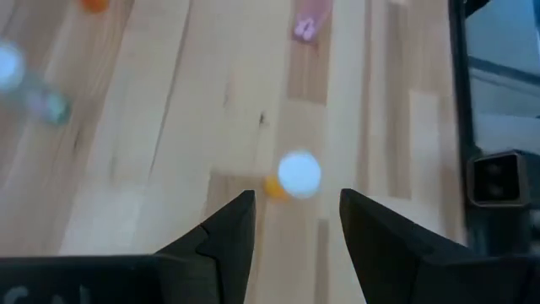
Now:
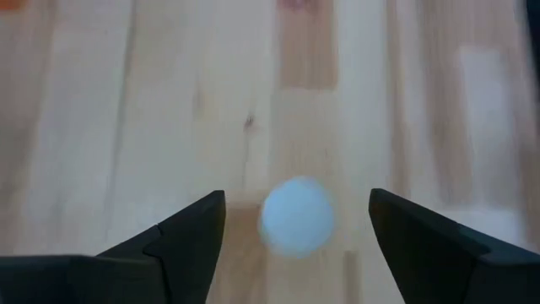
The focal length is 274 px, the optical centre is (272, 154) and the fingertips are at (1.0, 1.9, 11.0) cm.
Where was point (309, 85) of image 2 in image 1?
[306, 98]
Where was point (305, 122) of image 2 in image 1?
[301, 125]
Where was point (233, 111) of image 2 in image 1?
[250, 111]
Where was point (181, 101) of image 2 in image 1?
[214, 98]
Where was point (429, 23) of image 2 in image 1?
[392, 69]
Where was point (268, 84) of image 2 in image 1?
[278, 94]
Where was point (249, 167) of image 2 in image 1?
[258, 152]
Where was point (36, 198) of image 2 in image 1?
[99, 154]
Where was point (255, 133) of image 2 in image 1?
[265, 128]
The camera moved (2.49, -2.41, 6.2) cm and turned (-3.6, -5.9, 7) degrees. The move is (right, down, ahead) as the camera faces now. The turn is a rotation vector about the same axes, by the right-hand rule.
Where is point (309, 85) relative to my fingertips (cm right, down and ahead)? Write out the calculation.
In image 1: (306, 98)
Lens distortion: small
Without the rotation = (306, 98) rotated by (3.6, 5.9, -7) degrees = (327, 73)
Parallax in x = 327 - 309 = 18 px
Pixels from centre = 327 - 272 = 55 px
Depth = (focal length × move right - pixels from centre × move ahead) / parallax = (274 × 2.49 - 55 × 6.2) / 18 = (682.26 - 341) / 18 = 341.26 / 18 = 19.0 cm
Right of the camera = (x - centre x) × depth / focal length = (309 - 272) × 19.0 / 274 = 2.6 cm
Down from the camera = (y - centre y) × depth / focal length = (85 - 154) × 19.0 / 274 = -4.8 cm
Offset = (right, down, depth) - fingertips = (2.6, -4.8, 19.0) - (1.0, 1.9, 11.0) = (1.6, -6.7, 8.0) cm
If I closed now, would that point be between the fingertips? no
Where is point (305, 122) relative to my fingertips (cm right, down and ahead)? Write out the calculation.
In image 1: (301, 125)
Lens distortion: small
Without the rotation = (301, 125) rotated by (3.6, 5.9, -7) degrees = (325, 102)
Parallax in x = 325 - 305 = 20 px
Pixels from centre = 325 - 272 = 53 px
Depth = (focal length × move right - pixels from centre × move ahead) / parallax = (274 × 2.49 - 53 × 6.2) / 20 = (682.26 - 328.6) / 20 = 353.66 / 20 = 17.7 cm
Right of the camera = (x - centre x) × depth / focal length = (305 - 272) × 17.7 / 274 = 2.1 cm
Down from the camera = (y - centre y) × depth / focal length = (122 - 154) × 17.7 / 274 = -2.1 cm
Offset = (right, down, depth) - fingertips = (2.1, -2.1, 17.7) - (1.0, 1.9, 11.0) = (1.1, -4.0, 6.7) cm
If I closed now, would that point be between the fingertips? no
